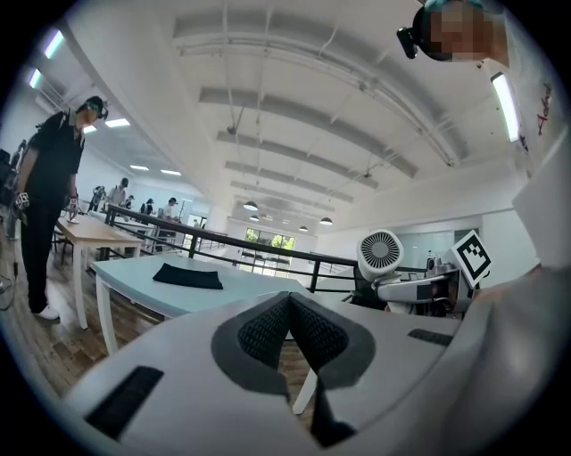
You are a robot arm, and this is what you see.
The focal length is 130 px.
Tell me the distance from the viewpoint to the point at [297, 160]. Reply in plain English.
Answer: Looks like 12.6 ft.
Depth reading at the point at [279, 166]? Reply in plain English.
Answer: That's 15.0 ft.
In the actual world, the point at [279, 166] is how far from the point at [313, 258]? Reply in plain English.
Answer: roughly 13.1 ft
How far into the scene is the point at [207, 149], counting from the camera? Reply in plain English.
Answer: It's roughly 10.7 ft from the lens.
